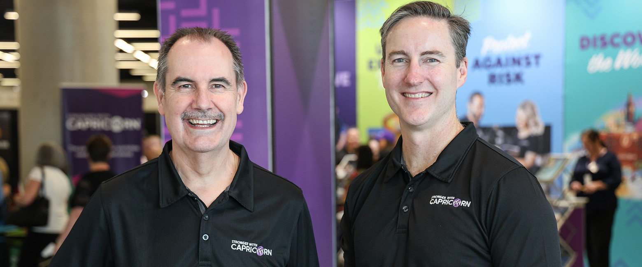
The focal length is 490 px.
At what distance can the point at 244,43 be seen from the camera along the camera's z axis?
2.87 meters

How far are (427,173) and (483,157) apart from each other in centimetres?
17

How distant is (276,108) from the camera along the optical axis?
295cm

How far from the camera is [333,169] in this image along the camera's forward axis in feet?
12.1

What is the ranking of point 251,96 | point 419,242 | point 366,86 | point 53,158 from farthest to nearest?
point 366,86
point 53,158
point 251,96
point 419,242

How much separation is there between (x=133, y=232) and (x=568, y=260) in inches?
185

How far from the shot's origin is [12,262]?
16.4 ft

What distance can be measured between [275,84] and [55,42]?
196 inches

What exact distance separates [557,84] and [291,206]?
5.20 m

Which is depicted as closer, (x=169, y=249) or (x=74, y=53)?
(x=169, y=249)

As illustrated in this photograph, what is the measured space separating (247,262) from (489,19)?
559 centimetres

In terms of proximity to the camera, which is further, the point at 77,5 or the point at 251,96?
the point at 77,5

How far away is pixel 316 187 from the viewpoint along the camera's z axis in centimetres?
347

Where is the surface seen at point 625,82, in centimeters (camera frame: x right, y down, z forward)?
(350, -59, 564)

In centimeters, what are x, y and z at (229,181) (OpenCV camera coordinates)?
(-31, 16, 168)

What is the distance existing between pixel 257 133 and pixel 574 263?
12.4 ft

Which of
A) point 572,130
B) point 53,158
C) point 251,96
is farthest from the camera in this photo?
point 572,130

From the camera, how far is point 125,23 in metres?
12.1

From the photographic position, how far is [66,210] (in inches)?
186

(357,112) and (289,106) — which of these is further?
(357,112)

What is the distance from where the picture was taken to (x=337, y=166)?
6832mm

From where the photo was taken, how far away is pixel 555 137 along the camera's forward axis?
590cm

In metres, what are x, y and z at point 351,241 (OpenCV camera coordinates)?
(0.11, 0.39, 1.75)
